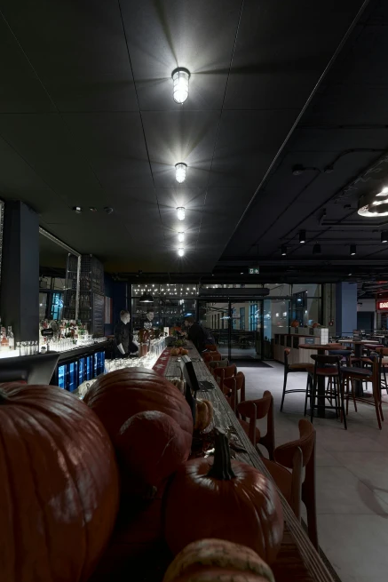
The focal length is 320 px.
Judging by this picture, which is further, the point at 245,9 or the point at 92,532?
the point at 245,9

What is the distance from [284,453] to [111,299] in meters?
12.6

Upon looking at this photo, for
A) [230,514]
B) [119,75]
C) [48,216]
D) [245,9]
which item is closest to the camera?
[230,514]

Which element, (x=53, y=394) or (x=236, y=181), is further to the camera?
(x=236, y=181)

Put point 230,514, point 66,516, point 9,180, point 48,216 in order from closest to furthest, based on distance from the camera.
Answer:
point 66,516, point 230,514, point 9,180, point 48,216

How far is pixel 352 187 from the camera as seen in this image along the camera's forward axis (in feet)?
20.0

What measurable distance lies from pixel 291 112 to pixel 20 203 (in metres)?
4.32

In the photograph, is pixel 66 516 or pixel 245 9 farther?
pixel 245 9

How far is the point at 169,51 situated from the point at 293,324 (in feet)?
39.9

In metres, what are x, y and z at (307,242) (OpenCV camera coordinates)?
(3.57, -1.55, 10.26)

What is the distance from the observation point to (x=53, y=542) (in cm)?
31

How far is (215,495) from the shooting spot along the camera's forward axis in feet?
1.45

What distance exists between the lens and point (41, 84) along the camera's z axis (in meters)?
2.65

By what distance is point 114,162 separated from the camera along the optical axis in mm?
3963

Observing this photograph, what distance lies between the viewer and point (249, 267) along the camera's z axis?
12.4 m

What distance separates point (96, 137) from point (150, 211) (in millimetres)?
2403

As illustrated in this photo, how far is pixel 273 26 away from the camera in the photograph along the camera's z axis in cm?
221

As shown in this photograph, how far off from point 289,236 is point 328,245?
6.59 ft

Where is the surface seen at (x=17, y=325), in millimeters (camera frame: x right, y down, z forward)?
(-2792, 543, 4974)

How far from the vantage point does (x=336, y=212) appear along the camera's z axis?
7.63m

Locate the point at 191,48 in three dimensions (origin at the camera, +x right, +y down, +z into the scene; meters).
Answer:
(-0.02, -1.80, 2.38)

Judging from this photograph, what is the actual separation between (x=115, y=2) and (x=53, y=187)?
310 centimetres

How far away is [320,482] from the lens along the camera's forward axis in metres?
3.18
